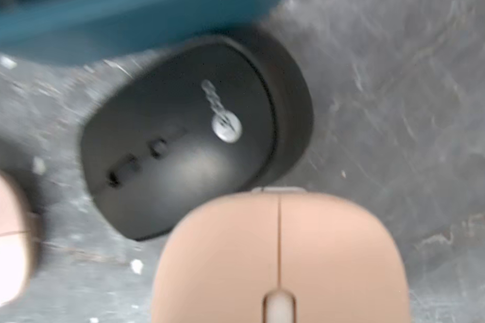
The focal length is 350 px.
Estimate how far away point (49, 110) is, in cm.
15.9
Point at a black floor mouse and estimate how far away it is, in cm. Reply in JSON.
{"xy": [202, 131], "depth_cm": 12.4}
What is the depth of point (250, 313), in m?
0.070
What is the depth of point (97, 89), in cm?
15.7
